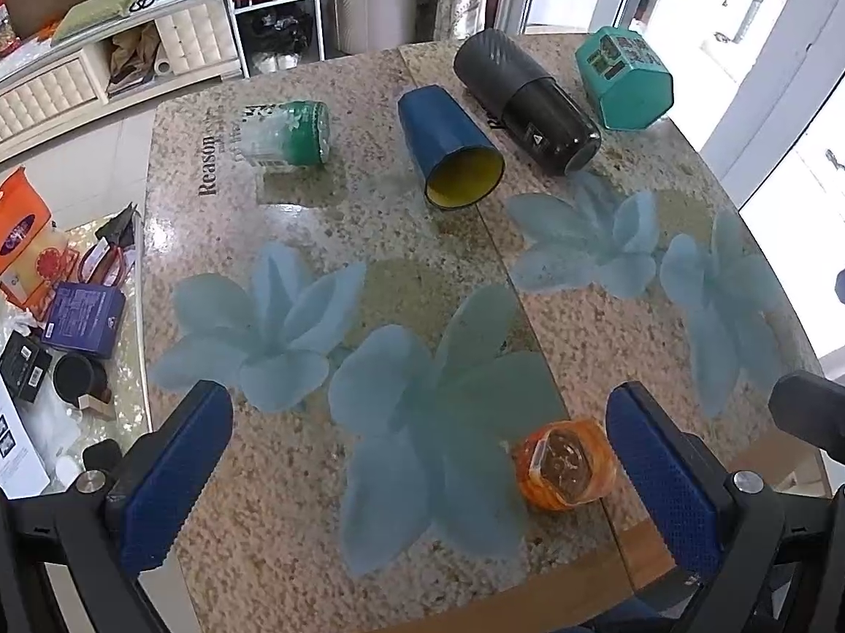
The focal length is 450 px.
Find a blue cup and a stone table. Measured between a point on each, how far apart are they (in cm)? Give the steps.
Blue cup: at (448, 152), depth: about 36.3 cm
Stone table: at (304, 503), depth: about 28.6 cm
Offset across the image: about 28.8 cm
Depth offset = 36.3 - 28.6 = 7.7 cm
Total distance = sqrt(offset across the image^2 + depth offset^2) = sqrt(28.8^2 + 7.7^2) = 29.8 cm
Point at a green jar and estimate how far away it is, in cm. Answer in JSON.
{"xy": [288, 133], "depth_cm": 39.1}
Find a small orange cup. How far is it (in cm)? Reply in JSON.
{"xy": [565, 463], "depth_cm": 25.8}
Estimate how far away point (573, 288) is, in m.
0.39
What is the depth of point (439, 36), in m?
1.63
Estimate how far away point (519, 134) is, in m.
0.45
